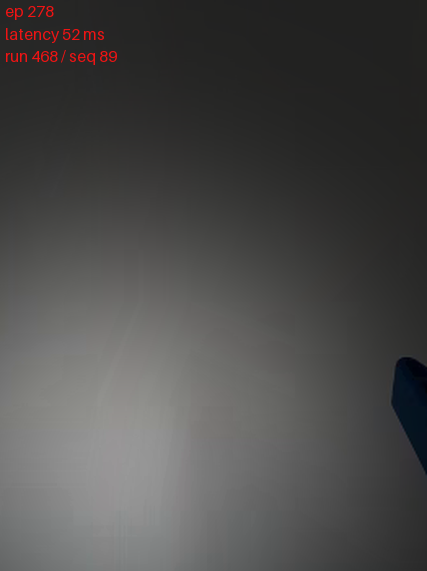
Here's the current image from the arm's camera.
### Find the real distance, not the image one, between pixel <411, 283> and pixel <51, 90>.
~216 mm

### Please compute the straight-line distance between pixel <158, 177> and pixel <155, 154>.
~17 mm

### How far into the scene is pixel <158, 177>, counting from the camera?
~285 mm

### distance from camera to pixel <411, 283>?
~237 mm

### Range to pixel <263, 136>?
~302 mm

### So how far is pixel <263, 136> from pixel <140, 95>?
~74 mm

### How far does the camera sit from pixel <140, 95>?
~329 mm

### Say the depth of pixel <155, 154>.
~296 mm

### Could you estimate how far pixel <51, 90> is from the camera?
~337 mm

